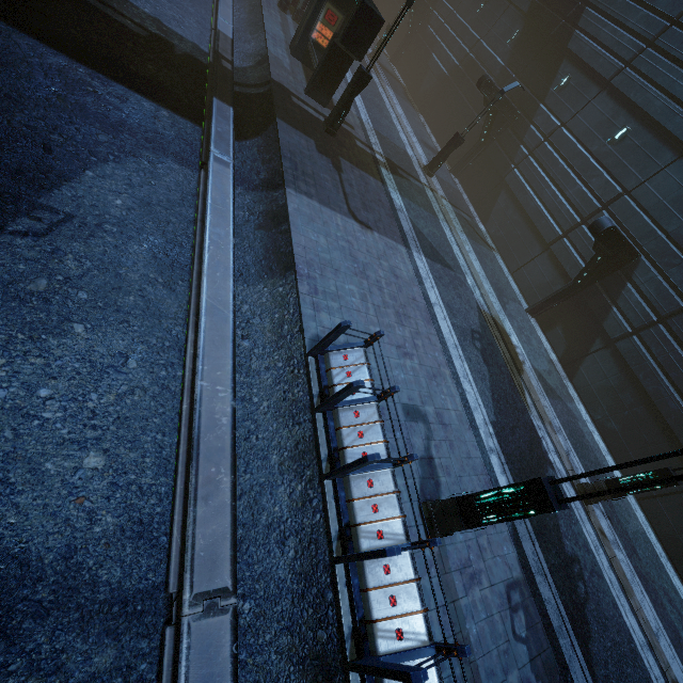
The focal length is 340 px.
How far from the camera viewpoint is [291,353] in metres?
7.22

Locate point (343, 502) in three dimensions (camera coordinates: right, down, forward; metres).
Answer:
(0.03, 2.63, 5.58)

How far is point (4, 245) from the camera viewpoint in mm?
5707

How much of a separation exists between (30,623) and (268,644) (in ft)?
9.53

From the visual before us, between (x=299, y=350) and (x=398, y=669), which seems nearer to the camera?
(x=398, y=669)

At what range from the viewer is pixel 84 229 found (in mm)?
6699

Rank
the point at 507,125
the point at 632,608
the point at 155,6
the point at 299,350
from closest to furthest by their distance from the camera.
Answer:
the point at 299,350 → the point at 632,608 → the point at 155,6 → the point at 507,125

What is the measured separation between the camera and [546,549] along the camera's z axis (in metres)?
8.48

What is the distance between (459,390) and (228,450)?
22.4 ft

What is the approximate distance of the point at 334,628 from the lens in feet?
15.9

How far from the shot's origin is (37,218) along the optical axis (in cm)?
627

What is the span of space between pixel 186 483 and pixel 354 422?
9.53 feet

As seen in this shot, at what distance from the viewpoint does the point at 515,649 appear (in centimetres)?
636

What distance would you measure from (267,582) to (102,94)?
39.2 ft

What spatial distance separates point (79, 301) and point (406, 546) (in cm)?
677

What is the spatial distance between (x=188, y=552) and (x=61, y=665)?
1593 mm

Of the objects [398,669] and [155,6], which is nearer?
[398,669]

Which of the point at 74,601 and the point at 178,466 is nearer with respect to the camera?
the point at 74,601

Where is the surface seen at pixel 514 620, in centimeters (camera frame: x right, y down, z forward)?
(340, 547, 670)

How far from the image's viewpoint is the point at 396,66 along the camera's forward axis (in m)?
33.8

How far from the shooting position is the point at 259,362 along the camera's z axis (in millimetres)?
7211

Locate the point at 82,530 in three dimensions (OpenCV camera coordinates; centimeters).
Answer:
(-342, 251, 452)

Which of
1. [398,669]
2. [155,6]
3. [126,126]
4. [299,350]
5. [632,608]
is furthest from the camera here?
[155,6]
